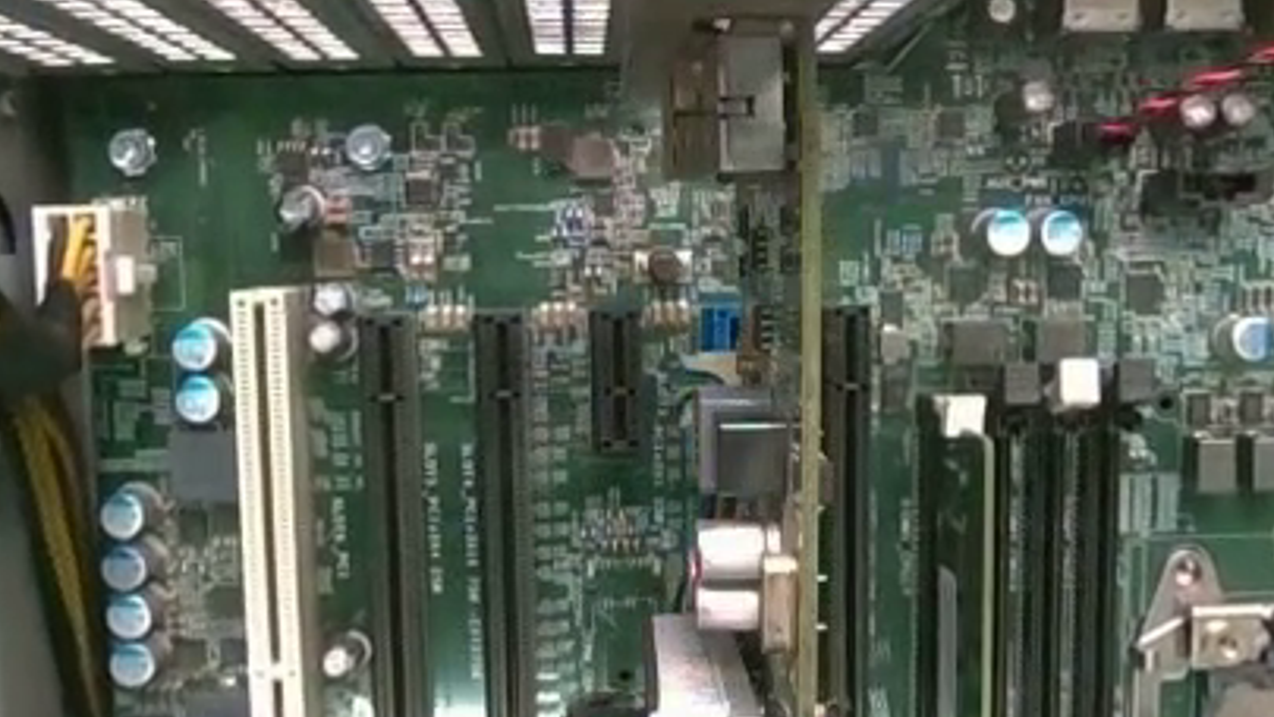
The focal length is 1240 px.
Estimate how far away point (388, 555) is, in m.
0.225
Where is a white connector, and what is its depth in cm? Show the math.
Position in the image: (121, 275)
Edge pixels: (91, 203), (99, 347)
Span in the image = sqrt((99 - 91)**2 + (347 - 203)**2) = 144 px
Real span ~ 2.4 cm
Depth = focal length * real span / span in the image = 1240 * 2.4 / 144 = 20.7 cm
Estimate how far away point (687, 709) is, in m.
0.130
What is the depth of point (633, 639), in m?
0.232
